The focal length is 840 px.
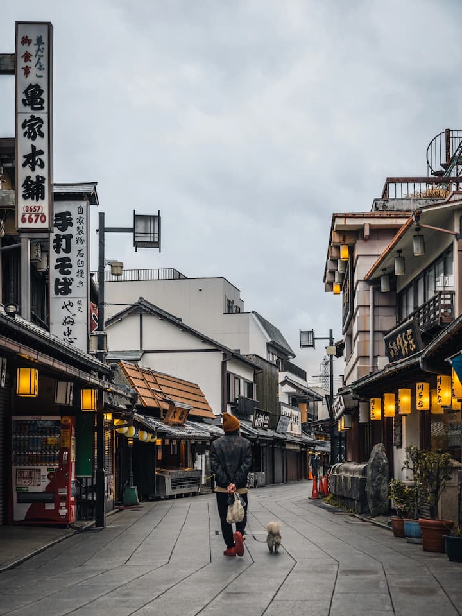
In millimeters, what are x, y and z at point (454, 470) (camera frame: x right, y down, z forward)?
(4521, 3276, 16969)

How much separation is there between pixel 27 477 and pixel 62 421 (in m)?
1.42

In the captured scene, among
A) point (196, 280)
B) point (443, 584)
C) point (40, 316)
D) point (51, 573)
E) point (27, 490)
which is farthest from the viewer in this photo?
point (196, 280)

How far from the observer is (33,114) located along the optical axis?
57.4 feet

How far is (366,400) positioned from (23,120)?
45.2ft

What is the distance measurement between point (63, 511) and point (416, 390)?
350 inches

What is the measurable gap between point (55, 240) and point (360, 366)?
12855 mm

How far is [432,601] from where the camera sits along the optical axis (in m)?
8.88

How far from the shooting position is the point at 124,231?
2448 cm

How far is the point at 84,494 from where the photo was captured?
22.5 metres

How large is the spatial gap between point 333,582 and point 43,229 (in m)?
9.88

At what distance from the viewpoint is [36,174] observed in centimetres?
1728

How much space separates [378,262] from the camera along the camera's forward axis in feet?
85.6

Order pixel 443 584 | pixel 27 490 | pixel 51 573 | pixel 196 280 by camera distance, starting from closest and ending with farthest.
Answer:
pixel 443 584 < pixel 51 573 < pixel 27 490 < pixel 196 280

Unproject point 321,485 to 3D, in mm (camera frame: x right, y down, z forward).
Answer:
(3840, 7557, 35750)

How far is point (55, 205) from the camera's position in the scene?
72.5ft

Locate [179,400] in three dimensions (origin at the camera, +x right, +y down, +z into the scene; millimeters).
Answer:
(-2524, 4588, 41531)

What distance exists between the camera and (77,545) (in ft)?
51.4

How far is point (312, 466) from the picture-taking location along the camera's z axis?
68.5 metres

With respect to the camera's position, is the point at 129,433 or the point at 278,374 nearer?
the point at 129,433

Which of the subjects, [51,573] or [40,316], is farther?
[40,316]

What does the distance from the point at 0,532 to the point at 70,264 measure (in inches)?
286
